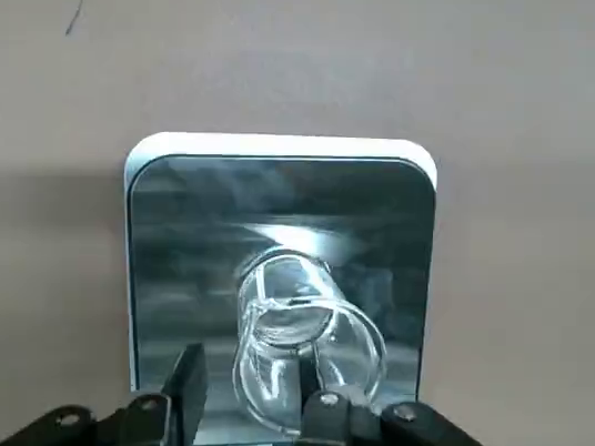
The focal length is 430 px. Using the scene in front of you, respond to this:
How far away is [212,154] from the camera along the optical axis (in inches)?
7.34

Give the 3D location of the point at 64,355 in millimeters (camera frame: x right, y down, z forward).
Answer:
(-122, 69, 219)

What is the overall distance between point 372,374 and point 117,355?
0.132 m

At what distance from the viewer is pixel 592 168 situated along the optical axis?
9.41 inches

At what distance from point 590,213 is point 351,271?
0.145 m

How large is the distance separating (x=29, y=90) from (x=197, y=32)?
0.271 feet

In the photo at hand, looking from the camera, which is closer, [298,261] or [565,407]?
[298,261]

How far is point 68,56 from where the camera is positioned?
0.191m

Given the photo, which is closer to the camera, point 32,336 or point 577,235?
point 32,336

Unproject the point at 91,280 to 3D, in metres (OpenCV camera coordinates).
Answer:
(-0.105, 0.029, 0.213)

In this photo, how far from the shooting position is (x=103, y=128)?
0.654 feet

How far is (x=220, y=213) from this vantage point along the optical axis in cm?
19.2

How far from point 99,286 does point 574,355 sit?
27.2 centimetres

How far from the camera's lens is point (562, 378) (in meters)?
0.264

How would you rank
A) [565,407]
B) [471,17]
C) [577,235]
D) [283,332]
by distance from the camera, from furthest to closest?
1. [565,407]
2. [577,235]
3. [471,17]
4. [283,332]

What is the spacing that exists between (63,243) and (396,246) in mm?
163

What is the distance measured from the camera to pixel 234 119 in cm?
20.7

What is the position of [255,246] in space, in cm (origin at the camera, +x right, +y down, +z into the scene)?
(-1.9, 1.1, 19.6)

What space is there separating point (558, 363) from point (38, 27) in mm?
331

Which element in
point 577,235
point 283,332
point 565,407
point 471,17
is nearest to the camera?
point 283,332

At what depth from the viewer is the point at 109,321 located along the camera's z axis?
21.9cm

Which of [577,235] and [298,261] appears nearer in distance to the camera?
[298,261]

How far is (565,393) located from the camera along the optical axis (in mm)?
267
